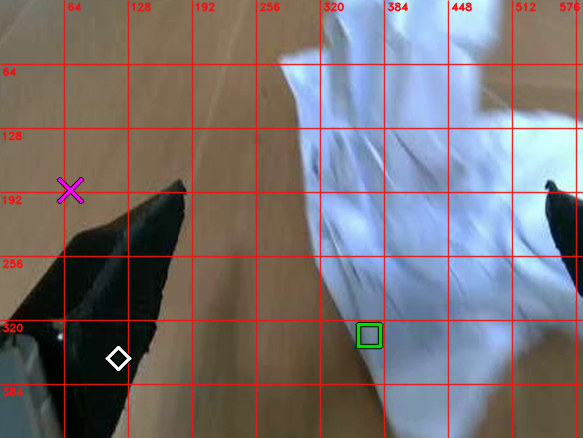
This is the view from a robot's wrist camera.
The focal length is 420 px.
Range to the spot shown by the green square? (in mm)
145
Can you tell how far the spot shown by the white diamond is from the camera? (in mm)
86
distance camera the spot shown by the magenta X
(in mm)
201
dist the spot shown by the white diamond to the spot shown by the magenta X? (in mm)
137
